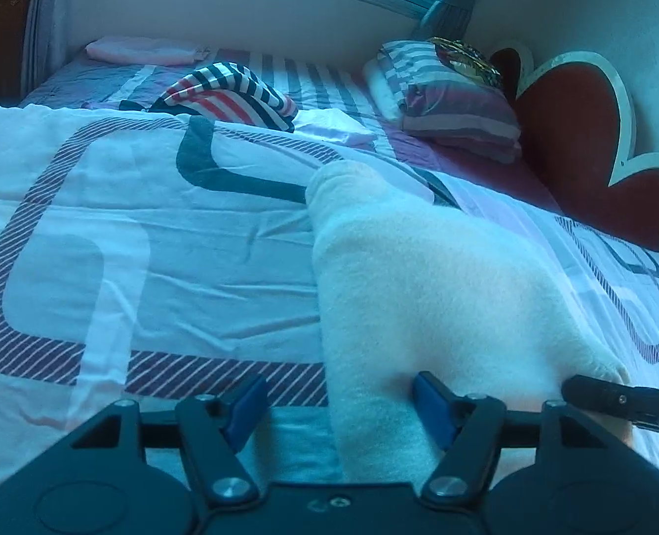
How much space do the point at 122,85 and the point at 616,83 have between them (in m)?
1.657

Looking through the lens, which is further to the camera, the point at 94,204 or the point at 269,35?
the point at 269,35

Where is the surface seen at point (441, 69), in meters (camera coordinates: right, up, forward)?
(0.392, 0.721, 1.145)

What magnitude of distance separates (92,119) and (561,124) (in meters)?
1.488

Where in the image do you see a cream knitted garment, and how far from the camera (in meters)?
(428, 285), 0.168 meters

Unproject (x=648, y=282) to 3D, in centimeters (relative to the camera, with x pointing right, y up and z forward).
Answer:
(50.2, -1.2, 41.8)

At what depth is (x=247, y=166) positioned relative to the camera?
271 millimetres

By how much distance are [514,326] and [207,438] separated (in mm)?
160

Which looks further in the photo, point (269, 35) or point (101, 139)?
point (269, 35)

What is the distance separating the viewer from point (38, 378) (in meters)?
0.118

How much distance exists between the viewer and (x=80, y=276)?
0.162 m

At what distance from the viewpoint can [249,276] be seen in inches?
7.75

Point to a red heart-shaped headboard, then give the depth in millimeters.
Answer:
(592, 138), 1016 millimeters

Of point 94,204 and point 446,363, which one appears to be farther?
point 94,204

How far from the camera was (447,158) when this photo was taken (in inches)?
44.49

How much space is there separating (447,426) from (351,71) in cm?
179.5

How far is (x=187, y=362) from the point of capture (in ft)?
0.502

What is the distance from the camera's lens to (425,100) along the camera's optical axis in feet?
3.718

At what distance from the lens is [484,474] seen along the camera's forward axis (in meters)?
0.061

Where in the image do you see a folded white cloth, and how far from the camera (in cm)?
(335, 125), 93.9 cm
